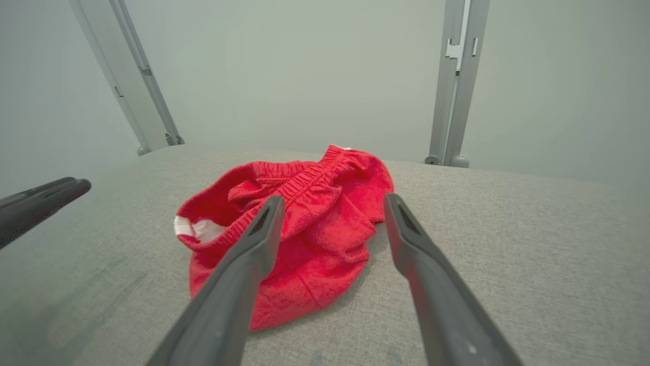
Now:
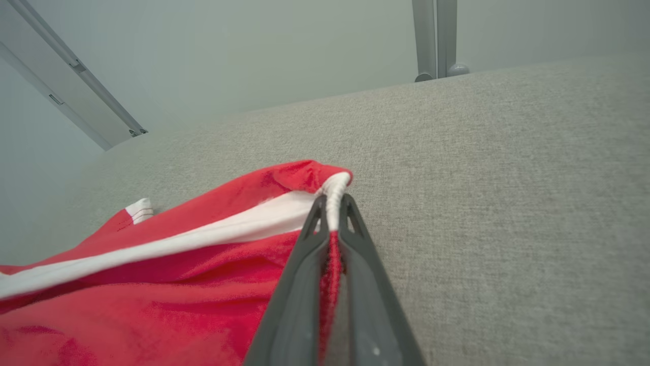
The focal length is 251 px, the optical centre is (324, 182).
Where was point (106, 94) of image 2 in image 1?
[160, 99]
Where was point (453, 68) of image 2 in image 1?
[457, 158]
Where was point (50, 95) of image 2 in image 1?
[114, 87]
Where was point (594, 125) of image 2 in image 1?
[538, 221]
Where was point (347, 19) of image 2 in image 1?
[382, 101]
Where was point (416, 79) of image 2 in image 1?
[426, 159]
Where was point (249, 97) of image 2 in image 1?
[285, 136]
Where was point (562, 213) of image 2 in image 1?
[506, 264]
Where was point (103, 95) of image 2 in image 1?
[157, 99]
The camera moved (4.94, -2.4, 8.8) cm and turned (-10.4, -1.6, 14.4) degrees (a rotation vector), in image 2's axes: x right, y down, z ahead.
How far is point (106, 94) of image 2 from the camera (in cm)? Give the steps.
Same point in image 1: (160, 99)
Lens distortion: too large to triangulate
Estimated depth ~ 81.2 cm
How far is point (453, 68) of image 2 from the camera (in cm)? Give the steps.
Same point in image 1: (457, 158)
Lens distortion: small
Corrected for the turn = (457, 158) rotated by (10.4, 1.6, -14.4) degrees = (456, 74)
Shift in y = 74 - 68 = 6 px, too small to triangulate
Estimated depth ~ 50.2 cm
